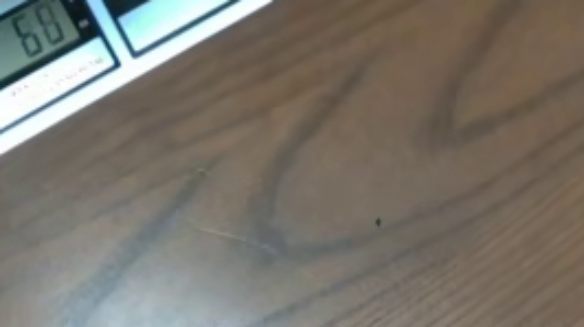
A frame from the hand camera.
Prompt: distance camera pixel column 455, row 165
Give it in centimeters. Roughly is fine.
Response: 34

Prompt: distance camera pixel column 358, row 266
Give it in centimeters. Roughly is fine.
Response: 33

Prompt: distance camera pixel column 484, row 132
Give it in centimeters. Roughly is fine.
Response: 35

